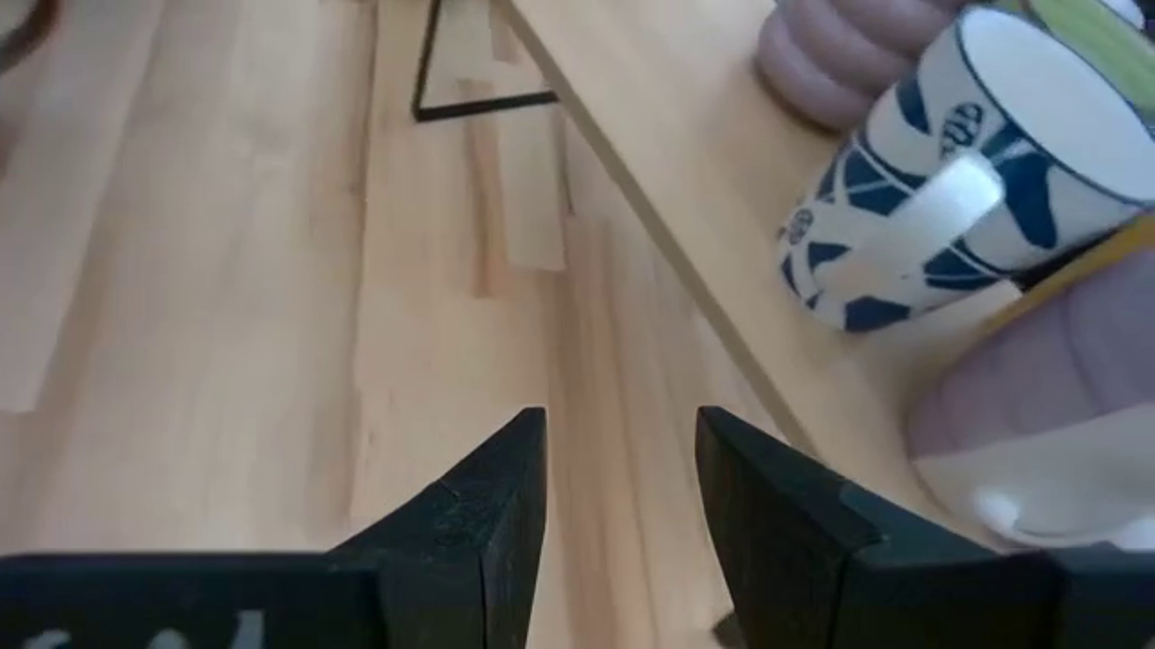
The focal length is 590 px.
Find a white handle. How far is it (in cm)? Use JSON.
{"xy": [960, 195], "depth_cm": 16.8}
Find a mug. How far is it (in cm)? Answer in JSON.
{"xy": [993, 170], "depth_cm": 17.4}
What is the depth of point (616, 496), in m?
0.348
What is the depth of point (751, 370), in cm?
24.3
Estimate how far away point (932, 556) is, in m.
0.056
